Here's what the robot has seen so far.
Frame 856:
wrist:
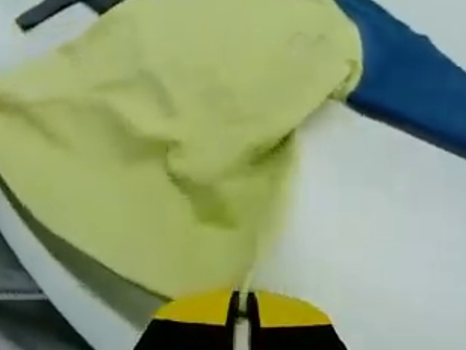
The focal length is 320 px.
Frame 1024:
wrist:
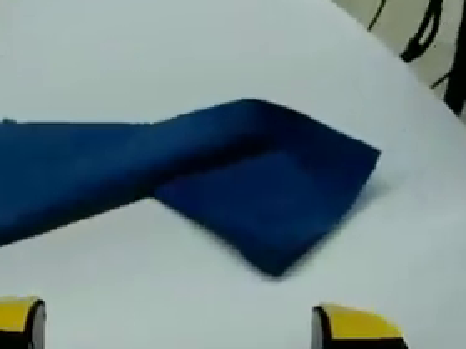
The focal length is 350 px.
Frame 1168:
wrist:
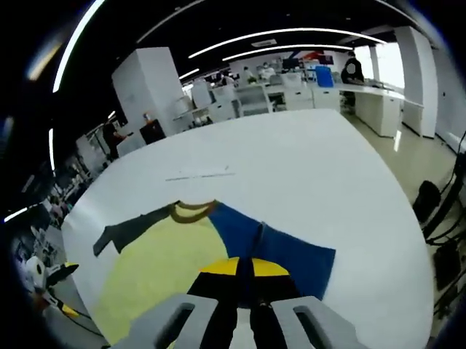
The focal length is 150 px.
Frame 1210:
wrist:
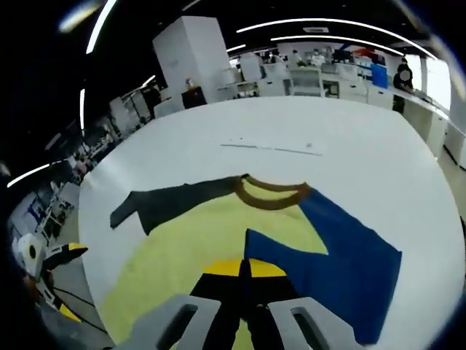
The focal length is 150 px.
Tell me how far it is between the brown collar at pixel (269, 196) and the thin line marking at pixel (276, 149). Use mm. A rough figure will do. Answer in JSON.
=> {"result_mm": 162}
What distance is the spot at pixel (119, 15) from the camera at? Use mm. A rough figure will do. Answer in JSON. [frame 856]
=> {"result_mm": 339}
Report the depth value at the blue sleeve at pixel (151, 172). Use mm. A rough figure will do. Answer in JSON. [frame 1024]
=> {"result_mm": 207}
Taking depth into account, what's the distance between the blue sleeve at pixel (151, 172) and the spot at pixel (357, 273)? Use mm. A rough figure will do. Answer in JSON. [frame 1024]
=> {"result_mm": 129}
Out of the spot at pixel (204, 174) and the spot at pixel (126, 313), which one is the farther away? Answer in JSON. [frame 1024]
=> {"result": "spot at pixel (204, 174)"}
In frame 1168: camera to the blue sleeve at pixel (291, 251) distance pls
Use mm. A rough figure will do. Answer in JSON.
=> {"result_mm": 214}
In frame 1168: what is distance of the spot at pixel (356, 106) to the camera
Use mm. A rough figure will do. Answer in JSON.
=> {"result_mm": 2202}
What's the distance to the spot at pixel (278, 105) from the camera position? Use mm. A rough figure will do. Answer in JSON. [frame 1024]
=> {"result_mm": 209}
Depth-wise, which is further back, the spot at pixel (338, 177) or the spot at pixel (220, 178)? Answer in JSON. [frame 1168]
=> {"result": "spot at pixel (220, 178)"}
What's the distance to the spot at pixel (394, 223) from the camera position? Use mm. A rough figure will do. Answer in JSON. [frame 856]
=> {"result_mm": 198}
